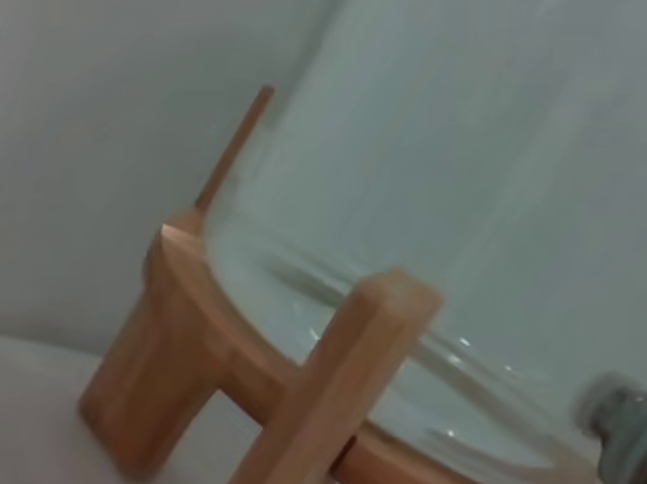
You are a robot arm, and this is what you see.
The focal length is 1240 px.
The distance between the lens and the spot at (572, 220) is 29.4 cm.
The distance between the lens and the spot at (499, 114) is 29.2 cm.
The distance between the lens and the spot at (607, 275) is 29.8 cm.
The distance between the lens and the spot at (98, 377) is 44.0 cm.
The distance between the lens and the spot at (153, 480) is 43.2 cm.
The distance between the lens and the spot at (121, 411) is 42.6 cm.
